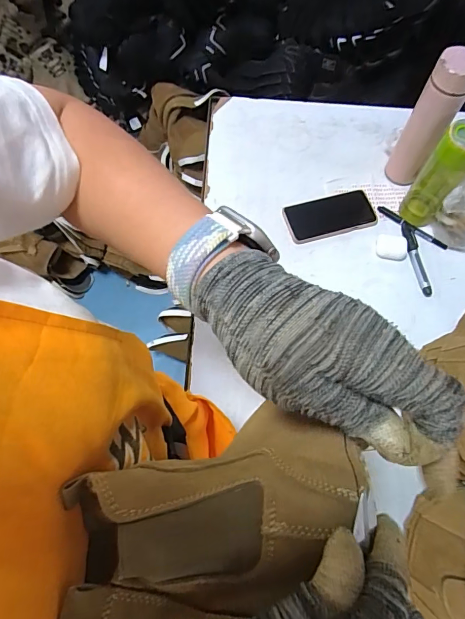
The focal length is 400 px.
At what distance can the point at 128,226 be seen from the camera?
260 mm

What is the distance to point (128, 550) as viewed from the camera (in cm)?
19.7

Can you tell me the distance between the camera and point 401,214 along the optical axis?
2.484 feet

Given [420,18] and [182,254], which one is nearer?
[182,254]

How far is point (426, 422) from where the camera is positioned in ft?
0.589

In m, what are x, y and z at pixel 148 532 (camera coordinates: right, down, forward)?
(-0.041, 0.111, 0.200)

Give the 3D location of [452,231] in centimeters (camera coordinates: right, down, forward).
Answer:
(40.3, -14.3, 72.1)

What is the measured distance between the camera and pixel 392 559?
17.8 cm

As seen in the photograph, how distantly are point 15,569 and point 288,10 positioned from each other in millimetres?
1842

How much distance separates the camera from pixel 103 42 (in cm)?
158.0

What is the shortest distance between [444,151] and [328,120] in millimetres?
310

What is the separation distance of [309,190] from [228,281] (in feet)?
1.984

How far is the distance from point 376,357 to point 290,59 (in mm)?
1479

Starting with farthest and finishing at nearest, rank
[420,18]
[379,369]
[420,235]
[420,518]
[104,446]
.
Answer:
[420,18] > [420,235] > [420,518] > [104,446] > [379,369]

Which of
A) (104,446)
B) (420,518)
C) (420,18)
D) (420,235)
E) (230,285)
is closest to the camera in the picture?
(230,285)

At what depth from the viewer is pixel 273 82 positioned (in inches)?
55.72

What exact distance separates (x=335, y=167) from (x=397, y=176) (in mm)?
123

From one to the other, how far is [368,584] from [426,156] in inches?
28.06

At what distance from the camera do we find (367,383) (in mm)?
180

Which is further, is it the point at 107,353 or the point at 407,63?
the point at 407,63

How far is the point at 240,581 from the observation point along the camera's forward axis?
19.8cm

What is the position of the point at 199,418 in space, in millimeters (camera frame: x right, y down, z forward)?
(-34, 113, 415)
